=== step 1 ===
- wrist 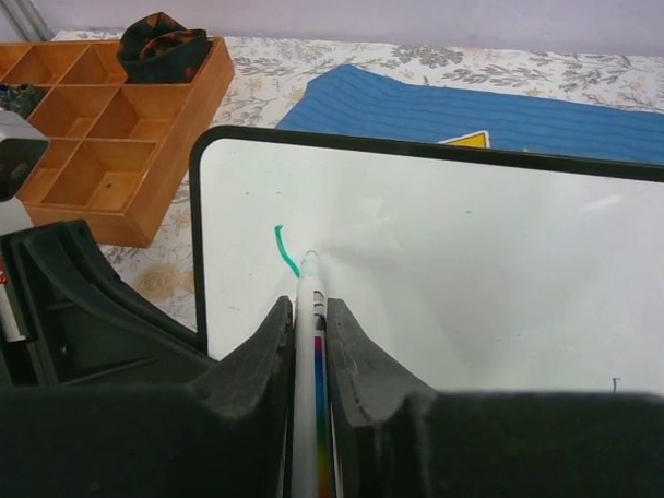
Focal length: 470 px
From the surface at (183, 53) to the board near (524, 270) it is 434 mm.
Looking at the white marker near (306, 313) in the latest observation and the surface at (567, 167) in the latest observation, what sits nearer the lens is the white marker near (306, 313) in the latest observation.
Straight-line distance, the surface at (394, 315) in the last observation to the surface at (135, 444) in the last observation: 178 mm.
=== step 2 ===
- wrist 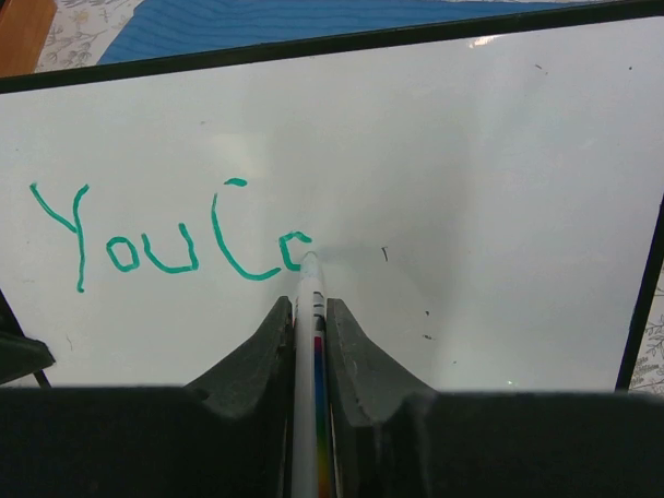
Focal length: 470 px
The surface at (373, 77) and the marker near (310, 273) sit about 76 mm from each other.
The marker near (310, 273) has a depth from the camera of 186 mm.
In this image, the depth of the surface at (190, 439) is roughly 39 mm.
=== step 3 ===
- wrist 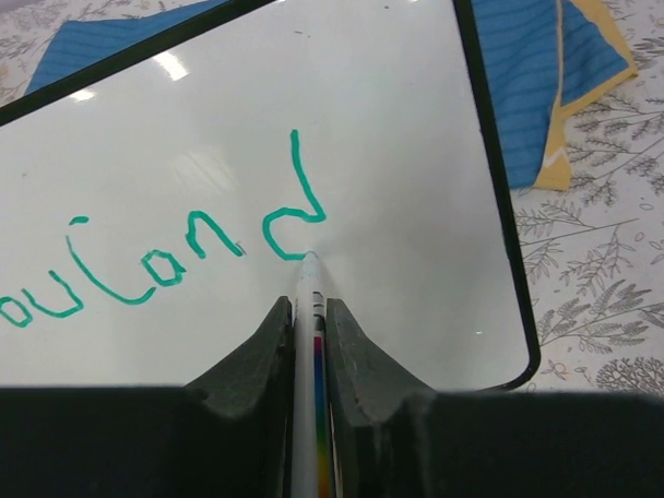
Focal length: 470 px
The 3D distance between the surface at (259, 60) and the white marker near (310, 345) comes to 97 mm.
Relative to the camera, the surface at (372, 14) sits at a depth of 151 mm.
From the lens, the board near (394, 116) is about 168 mm away.
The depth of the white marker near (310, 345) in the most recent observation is 123 mm.
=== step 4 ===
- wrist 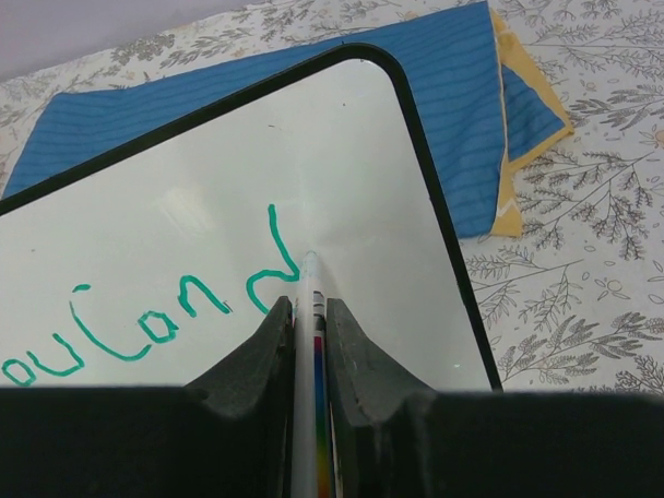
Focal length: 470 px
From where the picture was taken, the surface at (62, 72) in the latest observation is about 541 mm away.
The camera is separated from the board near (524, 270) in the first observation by 181 mm.
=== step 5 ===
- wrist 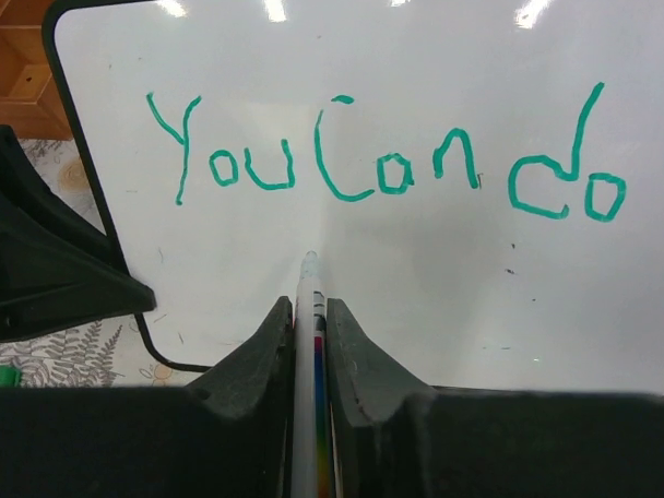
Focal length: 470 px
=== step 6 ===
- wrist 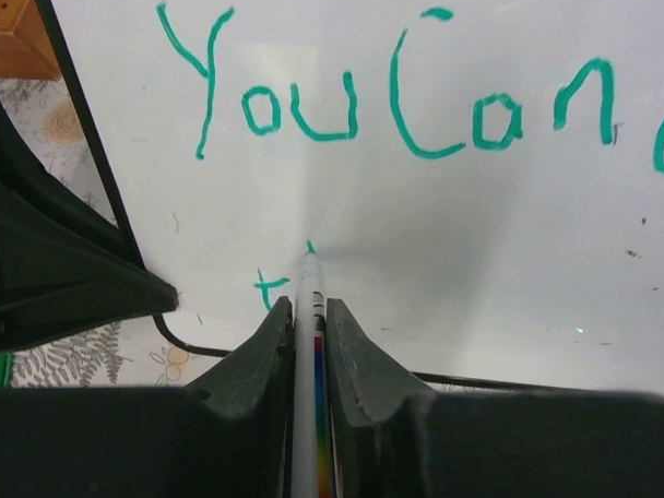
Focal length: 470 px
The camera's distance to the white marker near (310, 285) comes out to 171 mm.
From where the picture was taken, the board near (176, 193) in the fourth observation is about 195 mm away.
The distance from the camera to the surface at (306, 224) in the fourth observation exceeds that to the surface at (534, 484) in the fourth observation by 174 mm.
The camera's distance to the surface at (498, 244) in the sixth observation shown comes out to 181 mm.
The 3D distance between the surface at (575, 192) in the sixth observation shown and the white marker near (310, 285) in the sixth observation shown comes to 97 mm.
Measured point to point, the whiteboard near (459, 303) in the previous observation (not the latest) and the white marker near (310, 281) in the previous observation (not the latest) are 92 mm apart.
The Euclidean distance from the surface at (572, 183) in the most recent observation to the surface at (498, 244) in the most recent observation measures 34 mm.
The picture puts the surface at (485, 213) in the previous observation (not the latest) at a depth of 209 mm.
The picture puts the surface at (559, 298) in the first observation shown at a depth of 179 mm.
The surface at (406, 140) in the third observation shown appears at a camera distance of 173 mm.
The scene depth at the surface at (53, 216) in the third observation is 188 mm.
